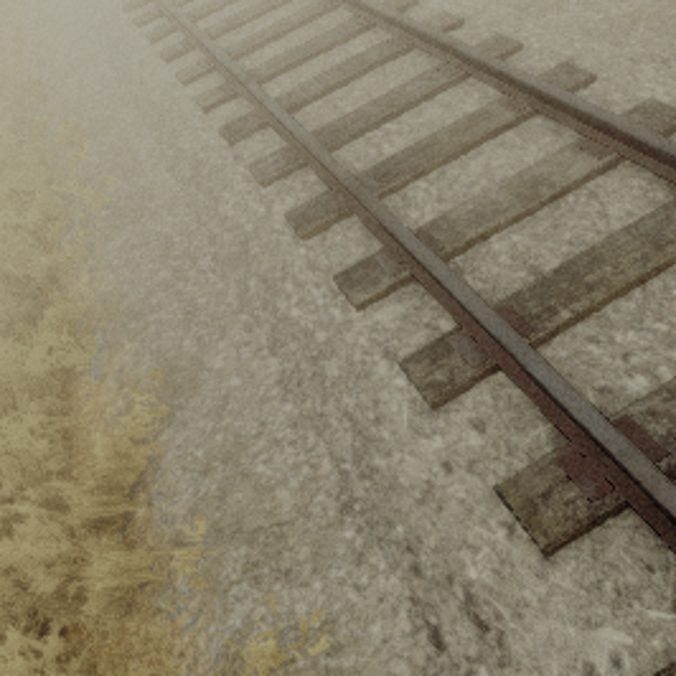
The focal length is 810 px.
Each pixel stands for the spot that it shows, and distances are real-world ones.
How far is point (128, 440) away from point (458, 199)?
2604mm

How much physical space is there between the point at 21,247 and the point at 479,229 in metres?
4.78

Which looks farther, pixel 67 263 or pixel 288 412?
pixel 67 263

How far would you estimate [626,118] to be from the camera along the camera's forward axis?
5.26 metres

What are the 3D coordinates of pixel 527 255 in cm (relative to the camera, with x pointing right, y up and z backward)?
(112, 50, -473)

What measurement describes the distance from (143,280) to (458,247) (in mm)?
2655

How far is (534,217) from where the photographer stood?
195 inches

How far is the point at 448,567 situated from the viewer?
357cm

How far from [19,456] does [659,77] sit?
17.0 feet

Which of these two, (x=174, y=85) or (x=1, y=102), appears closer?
(x=174, y=85)

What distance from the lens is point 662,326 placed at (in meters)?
3.99

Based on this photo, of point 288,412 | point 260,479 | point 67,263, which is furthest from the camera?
point 67,263

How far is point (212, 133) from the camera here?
7554mm

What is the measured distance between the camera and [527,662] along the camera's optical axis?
315cm

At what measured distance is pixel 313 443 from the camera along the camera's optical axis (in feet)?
14.7

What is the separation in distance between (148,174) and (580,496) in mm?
5611

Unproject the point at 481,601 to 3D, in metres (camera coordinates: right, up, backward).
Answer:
(0.58, -1.04, -3.39)

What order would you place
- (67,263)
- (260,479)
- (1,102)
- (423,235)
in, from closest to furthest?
1. (260,479)
2. (423,235)
3. (67,263)
4. (1,102)

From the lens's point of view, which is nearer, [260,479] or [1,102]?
[260,479]

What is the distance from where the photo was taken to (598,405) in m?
3.81

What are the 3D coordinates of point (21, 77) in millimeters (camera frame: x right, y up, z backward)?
(-5062, 4222, -12807)

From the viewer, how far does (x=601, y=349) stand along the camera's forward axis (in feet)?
13.2

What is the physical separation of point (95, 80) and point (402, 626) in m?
8.97
